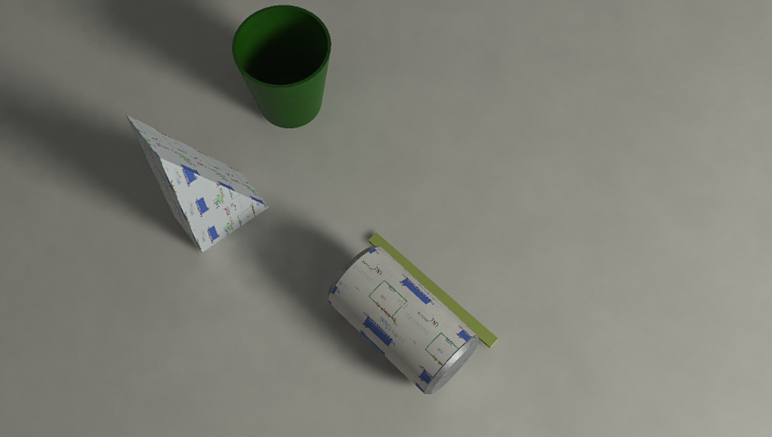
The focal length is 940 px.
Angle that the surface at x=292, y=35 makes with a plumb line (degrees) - 8°
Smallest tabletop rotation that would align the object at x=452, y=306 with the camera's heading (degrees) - 48°
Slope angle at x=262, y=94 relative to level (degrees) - 82°
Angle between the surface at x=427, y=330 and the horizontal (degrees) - 2°
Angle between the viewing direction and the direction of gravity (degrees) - 24°
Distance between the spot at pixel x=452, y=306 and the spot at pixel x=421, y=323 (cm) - 8 centimetres
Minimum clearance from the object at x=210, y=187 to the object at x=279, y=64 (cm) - 6 centimetres
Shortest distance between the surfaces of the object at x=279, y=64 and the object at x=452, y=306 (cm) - 13 centimetres
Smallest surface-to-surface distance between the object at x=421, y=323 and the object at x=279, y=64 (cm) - 15 centimetres
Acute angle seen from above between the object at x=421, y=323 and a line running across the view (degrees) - 44°
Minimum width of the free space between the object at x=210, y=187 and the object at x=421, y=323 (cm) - 11 centimetres
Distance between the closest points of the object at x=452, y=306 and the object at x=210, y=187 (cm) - 10 centimetres
